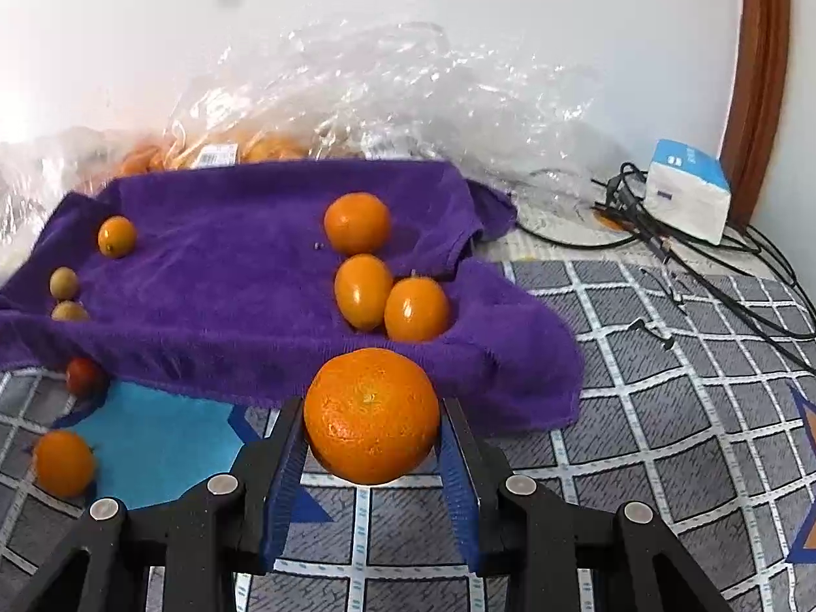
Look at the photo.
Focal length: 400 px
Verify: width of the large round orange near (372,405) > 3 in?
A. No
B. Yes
A
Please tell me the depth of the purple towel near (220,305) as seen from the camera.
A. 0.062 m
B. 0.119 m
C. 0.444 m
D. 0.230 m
D
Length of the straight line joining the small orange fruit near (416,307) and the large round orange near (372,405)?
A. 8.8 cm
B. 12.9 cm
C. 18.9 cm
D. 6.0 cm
A
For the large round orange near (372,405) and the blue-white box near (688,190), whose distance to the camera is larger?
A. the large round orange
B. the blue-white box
B
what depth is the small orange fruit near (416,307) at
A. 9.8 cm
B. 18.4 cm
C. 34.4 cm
B
